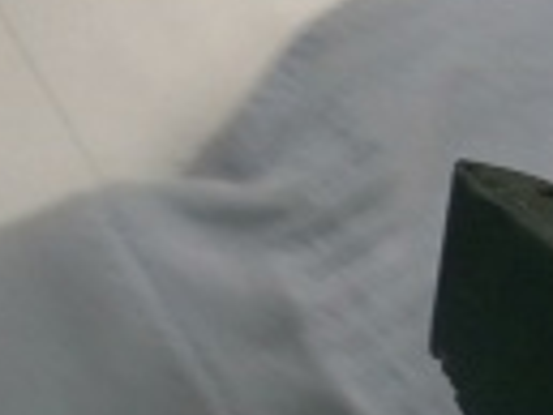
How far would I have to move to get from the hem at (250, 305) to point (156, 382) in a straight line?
2.2cm
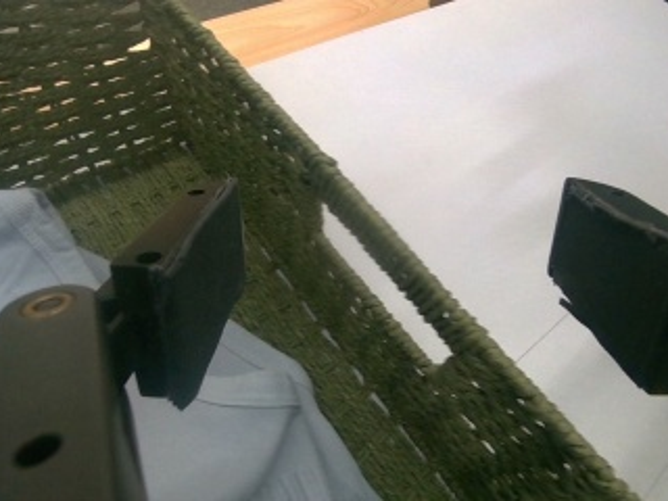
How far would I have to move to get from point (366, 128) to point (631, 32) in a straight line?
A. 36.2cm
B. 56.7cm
A.
